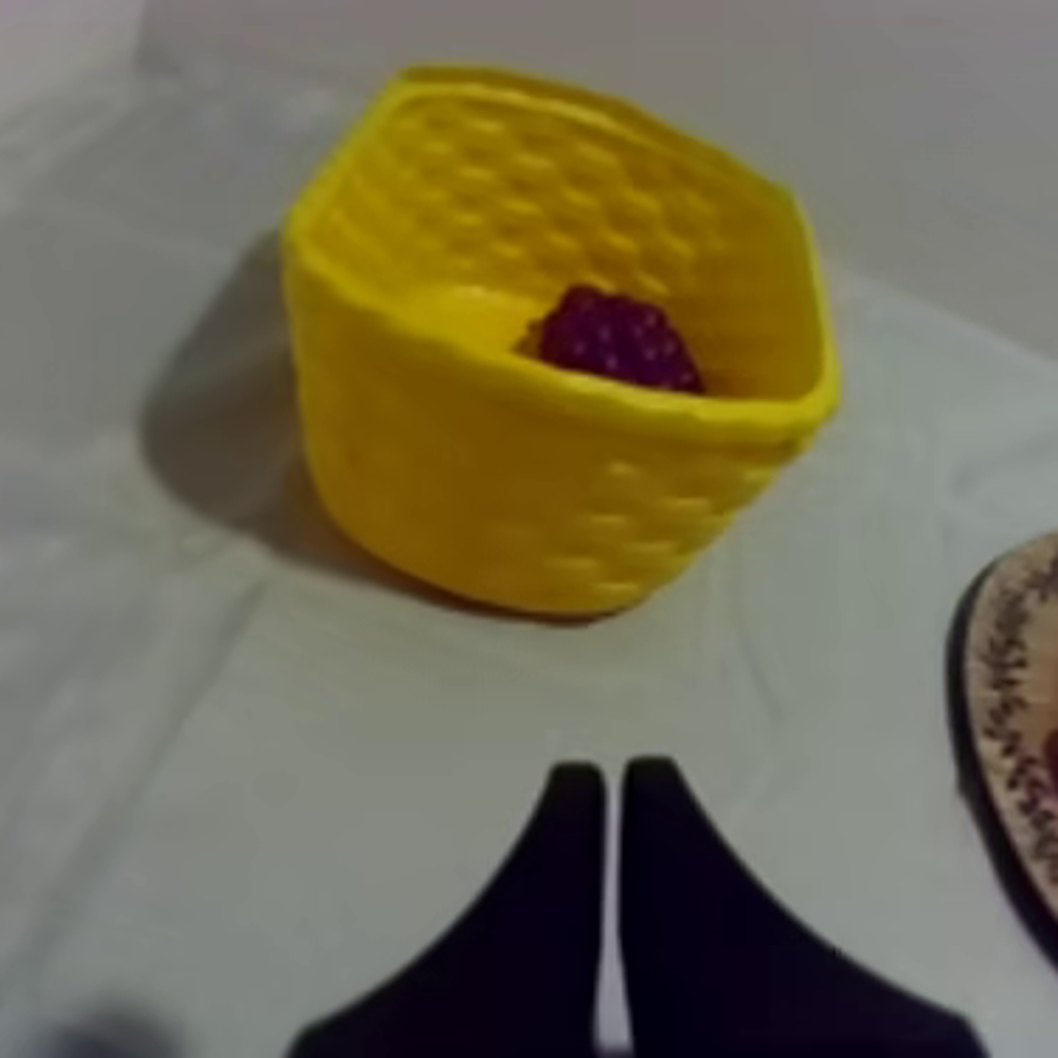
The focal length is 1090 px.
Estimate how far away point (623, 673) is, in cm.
39.0
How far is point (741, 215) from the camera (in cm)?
47.2
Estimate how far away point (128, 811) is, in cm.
29.4
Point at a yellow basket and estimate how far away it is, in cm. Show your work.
Pixel: (488, 462)
Opposite edges: (289, 225), (777, 469)
Size in the image = √((777 − 289)² + (469 − 225)²) = 546 px
Real size ≈ 17.2 cm
Depth = focal length × real size ÷ size in the image = 1090 × 17.2 ÷ 546 = 34.3 cm
